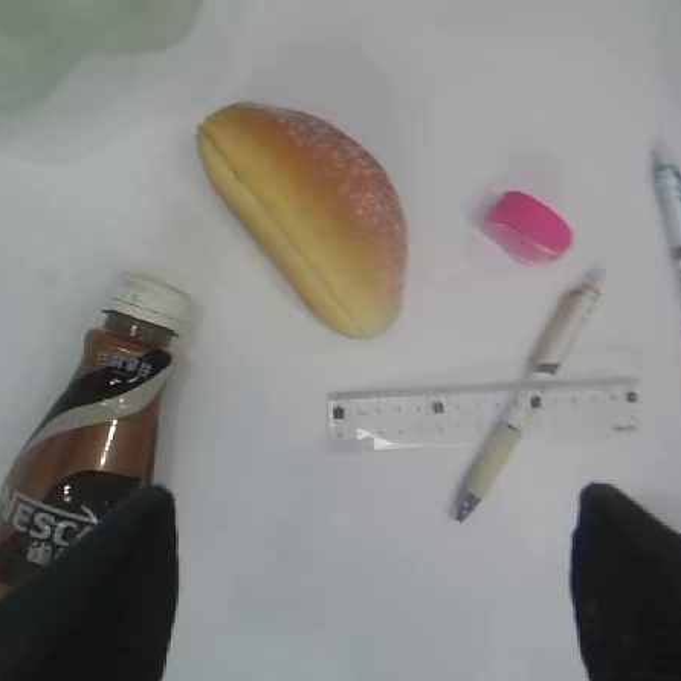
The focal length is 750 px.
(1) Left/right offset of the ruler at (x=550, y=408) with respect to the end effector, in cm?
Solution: 9.3 to the right
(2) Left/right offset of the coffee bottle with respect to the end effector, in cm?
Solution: 10.9 to the left
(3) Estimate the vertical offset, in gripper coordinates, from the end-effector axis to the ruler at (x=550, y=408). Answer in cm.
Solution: 9.9 down
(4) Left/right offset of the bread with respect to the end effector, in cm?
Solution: 2.6 to the left
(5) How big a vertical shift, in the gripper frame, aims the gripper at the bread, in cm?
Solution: 2.2 up
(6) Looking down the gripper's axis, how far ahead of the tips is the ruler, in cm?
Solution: 24.9
